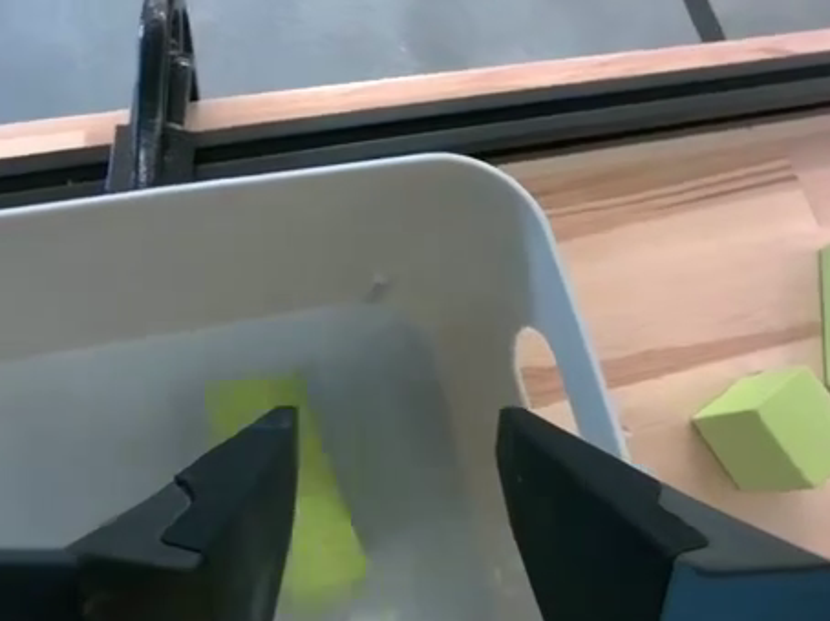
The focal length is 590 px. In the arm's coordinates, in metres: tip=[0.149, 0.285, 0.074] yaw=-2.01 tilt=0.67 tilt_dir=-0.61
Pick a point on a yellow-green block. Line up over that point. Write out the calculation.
Yellow-green block: at (311, 497)
Where the gripper would land: (350, 474)
Gap right in the picture ≈ -0.012 m
Gap up in the picture ≈ -0.007 m
Picture right, in the arm's axes = (cos(yaw), sin(yaw)) = (cos(-2.01), sin(-2.01)) = (-0.425, -0.905)
Picture up, in the arm's axes = (-sin(yaw), cos(yaw)) = (0.905, -0.425)
Move = gap right * picture right + gap up * picture up = -0.012 * (-0.425, -0.905) + (-0.007) * (0.905, -0.425) = (-0.001, 0.014) m
Target = tip + move = (0.149, 0.285) + (-0.001, 0.014) = (0.148, 0.299) m
Length of the move = sqrt((-0.001)^2 + 0.014^2) = 0.014 m
Lined up to begin with (within 0.02 m)? 0.014 < 0.02, so yes
